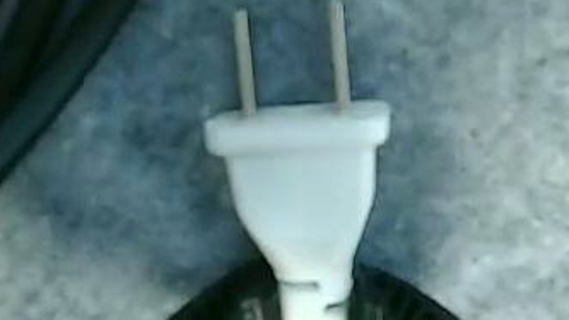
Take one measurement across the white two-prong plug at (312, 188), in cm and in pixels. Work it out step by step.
Real span ≈ 2.2 cm
Edges: (228, 173), (372, 199)
Span in the image = √((372 - 228)² + (199 - 173)²) = 146 px
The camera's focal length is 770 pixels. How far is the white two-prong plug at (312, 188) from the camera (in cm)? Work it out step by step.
Depth = focal length · real span / span in the image = 770 · 2.2 / 146 = 11.6 cm
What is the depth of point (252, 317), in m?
0.110
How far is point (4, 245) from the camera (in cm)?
12.4
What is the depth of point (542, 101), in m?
0.118
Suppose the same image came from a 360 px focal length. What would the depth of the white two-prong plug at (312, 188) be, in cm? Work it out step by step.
Depth = focal length · real span / span in the image = 360 · 2.2 / 146 = 5.4 cm
